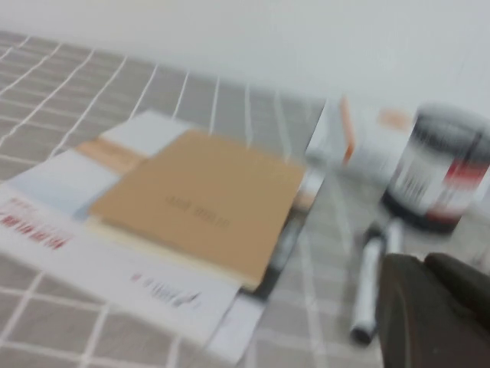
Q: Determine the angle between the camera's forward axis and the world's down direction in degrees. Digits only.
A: 61
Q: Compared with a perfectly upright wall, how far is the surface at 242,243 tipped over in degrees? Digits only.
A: 86
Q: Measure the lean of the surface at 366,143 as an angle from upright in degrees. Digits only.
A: 90
